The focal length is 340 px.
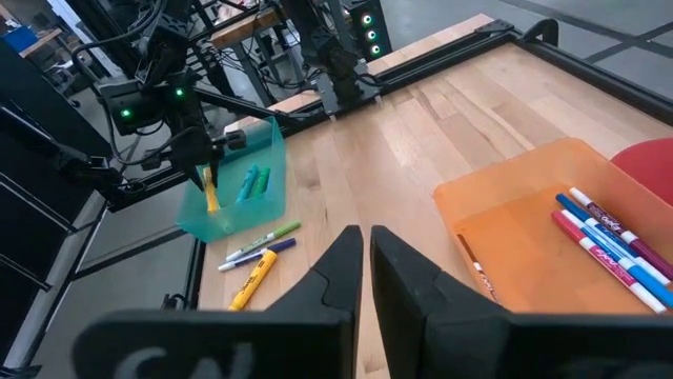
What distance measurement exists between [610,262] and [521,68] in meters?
0.437

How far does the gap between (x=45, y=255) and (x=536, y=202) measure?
304.7cm

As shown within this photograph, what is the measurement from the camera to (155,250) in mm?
2175

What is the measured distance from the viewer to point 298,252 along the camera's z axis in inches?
20.98

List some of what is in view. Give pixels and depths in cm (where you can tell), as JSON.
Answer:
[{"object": "green tray", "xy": [267, 173]}, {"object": "orange marker", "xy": [210, 195], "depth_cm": 63.8}]

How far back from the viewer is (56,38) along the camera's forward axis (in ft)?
14.831

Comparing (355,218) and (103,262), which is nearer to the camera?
(355,218)

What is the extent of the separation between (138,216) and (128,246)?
0.320 metres

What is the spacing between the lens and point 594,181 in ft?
1.284

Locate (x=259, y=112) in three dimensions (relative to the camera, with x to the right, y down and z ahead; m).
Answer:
(-0.175, -0.177, 0.765)

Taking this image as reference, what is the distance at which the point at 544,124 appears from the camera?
532 mm

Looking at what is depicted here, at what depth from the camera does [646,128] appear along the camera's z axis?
1.507 feet

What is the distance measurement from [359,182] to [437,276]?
0.524m

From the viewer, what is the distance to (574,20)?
2.276m

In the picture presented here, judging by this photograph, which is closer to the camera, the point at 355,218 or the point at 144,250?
the point at 355,218

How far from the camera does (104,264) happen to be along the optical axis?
225.4cm

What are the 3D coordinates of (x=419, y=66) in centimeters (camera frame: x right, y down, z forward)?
(18.6, -28.5, 78.5)

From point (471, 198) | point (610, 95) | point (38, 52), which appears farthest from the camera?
point (38, 52)
